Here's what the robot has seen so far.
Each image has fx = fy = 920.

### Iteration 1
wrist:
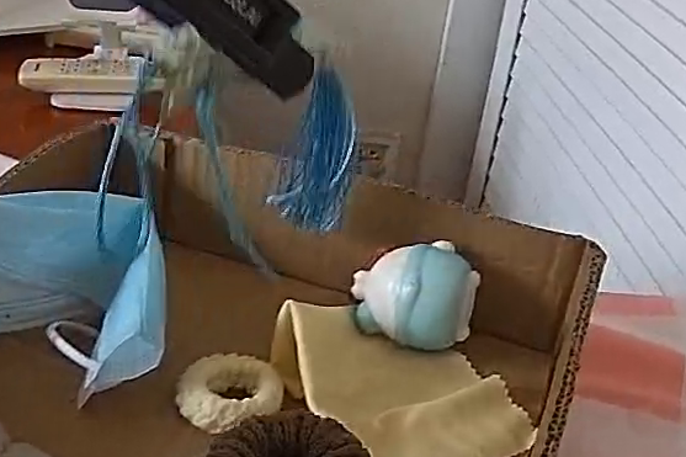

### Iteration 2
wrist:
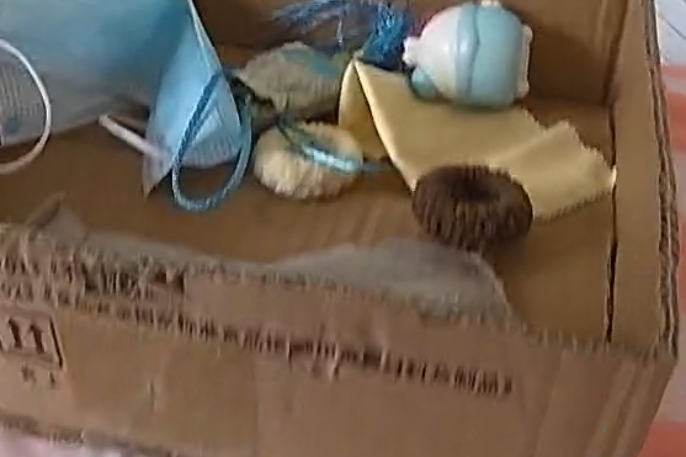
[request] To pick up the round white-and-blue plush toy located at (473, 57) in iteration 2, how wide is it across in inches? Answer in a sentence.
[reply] The round white-and-blue plush toy located at (473, 57) in iteration 2 is approximately 2.1 inches in width.
